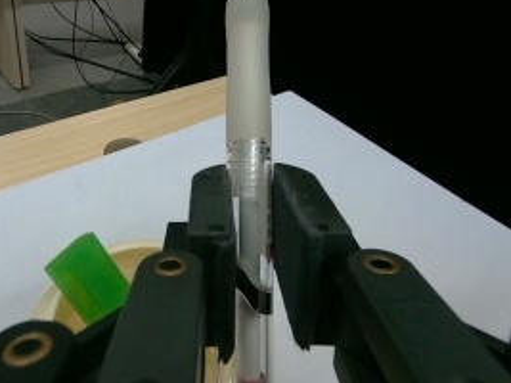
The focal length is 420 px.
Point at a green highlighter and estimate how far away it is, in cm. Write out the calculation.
Pixel: (83, 270)
Edges: (66, 296), (114, 261)
Size in pixels = sqrt((114 - 66)^2 + (296 - 261)^2) = 59 px
Physical size: about 2.3 cm
Depth = focal length * physical size / size in pixels = 420 * 2.3 / 59 = 16.4 cm
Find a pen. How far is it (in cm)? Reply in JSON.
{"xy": [247, 113], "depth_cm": 8.7}
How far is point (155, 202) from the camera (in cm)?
36.1
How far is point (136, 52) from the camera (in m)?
1.815
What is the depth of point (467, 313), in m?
0.328
